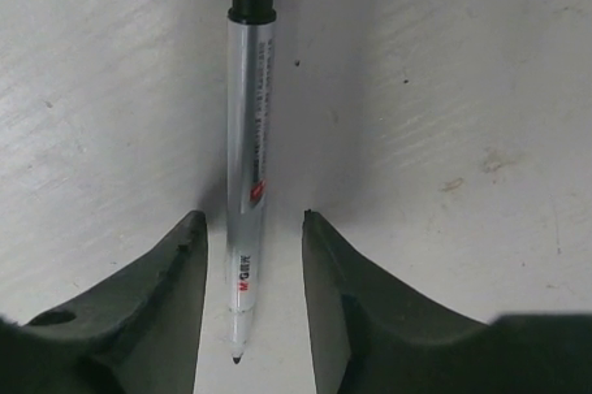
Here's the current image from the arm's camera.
### Approach-axis distance from fingertips to the white marker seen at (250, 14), please. (Unit: cm)
1.1 centimetres.

